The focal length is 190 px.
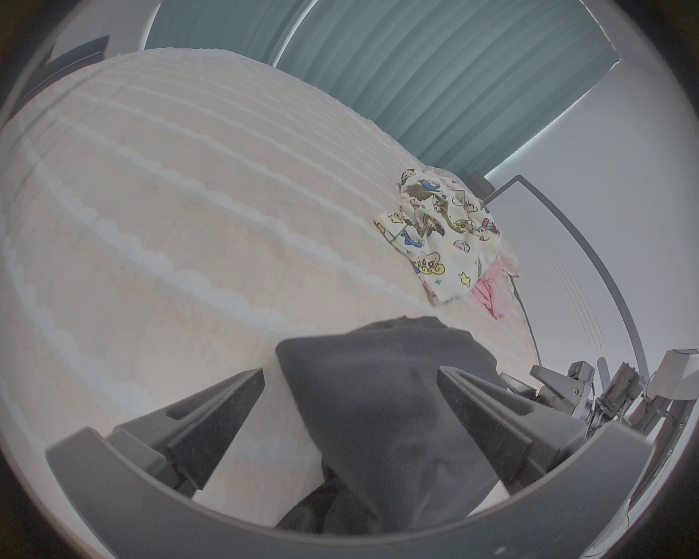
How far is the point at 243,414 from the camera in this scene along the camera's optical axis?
6.6cm

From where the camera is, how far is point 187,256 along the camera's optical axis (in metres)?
0.104

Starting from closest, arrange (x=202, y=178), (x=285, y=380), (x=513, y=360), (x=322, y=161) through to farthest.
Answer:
(x=285, y=380), (x=202, y=178), (x=322, y=161), (x=513, y=360)

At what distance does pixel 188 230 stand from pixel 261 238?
58mm

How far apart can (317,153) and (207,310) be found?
294mm

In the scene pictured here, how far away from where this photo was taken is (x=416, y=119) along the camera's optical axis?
104.3cm

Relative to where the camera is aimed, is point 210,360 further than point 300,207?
No

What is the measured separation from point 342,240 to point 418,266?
120 mm

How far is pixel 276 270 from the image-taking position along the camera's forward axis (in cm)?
14.1

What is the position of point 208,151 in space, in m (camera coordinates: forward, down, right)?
(0.151, -0.141, -0.154)

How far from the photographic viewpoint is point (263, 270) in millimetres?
134

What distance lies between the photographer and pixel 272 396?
9.8cm

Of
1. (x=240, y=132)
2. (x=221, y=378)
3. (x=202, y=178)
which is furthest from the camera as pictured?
(x=240, y=132)

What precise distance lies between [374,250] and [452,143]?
61.57 inches

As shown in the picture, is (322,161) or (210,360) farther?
(322,161)

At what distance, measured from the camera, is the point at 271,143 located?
0.221m

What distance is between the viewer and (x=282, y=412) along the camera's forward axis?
3.78 inches

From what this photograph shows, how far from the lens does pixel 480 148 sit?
110.5cm

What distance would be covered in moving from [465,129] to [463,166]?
32.1 centimetres

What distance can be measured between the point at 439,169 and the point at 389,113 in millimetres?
558

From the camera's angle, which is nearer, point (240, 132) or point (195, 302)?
point (195, 302)

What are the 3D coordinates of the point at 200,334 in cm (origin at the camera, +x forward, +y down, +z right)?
(9.1, 3.2, -8.7)

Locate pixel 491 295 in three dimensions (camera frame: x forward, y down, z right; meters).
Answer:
(0.385, 0.036, 0.340)
